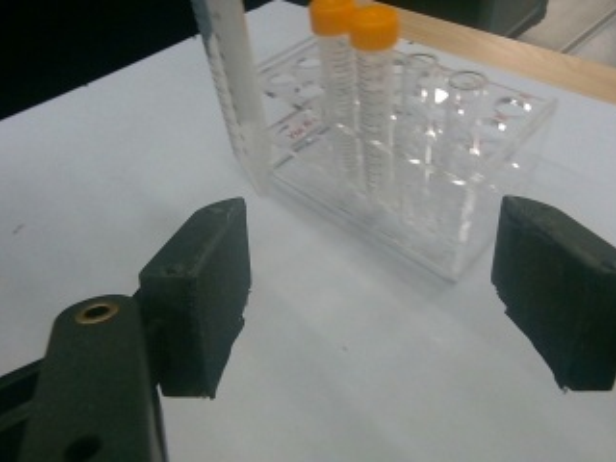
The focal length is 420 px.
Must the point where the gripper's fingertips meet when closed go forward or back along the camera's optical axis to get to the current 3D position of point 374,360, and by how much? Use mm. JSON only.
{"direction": "forward", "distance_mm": 88}

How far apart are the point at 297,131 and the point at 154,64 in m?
0.25

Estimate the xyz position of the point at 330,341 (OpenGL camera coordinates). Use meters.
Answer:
(0.011, -0.055, -0.209)

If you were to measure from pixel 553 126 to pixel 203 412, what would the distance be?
0.30 metres

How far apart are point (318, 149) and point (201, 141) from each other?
0.13 meters

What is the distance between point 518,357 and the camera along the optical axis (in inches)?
7.47

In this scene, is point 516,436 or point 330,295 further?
point 330,295

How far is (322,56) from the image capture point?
0.20 meters

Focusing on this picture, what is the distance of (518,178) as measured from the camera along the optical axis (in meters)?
0.26

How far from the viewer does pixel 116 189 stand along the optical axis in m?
0.31

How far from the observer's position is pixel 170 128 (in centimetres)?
35.4

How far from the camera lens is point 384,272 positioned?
23.2 centimetres

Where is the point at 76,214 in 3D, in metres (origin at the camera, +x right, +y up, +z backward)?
(-0.156, 0.011, -0.296)

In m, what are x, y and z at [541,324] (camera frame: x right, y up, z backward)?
(0.047, -0.019, -0.081)

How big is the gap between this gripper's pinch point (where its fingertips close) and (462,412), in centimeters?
11.1

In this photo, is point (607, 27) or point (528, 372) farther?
point (607, 27)

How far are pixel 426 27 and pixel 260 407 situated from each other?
0.45 m

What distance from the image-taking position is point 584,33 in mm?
1759

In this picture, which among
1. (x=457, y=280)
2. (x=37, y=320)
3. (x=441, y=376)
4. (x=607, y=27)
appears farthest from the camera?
(x=607, y=27)

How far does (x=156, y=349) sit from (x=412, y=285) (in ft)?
0.57

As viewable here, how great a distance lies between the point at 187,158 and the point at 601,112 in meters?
0.32

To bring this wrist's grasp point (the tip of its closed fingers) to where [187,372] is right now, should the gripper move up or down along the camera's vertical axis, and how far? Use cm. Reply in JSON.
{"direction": "down", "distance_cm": 1.9}

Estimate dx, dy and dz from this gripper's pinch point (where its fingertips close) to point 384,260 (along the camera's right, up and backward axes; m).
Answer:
(0.026, -0.011, -0.126)

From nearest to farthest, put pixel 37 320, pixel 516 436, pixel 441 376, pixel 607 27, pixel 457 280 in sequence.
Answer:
pixel 516 436, pixel 441 376, pixel 457 280, pixel 37 320, pixel 607 27

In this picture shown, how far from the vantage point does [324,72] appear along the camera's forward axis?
0.673 ft

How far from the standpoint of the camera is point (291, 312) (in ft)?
0.73

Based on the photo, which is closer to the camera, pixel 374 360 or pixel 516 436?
pixel 516 436
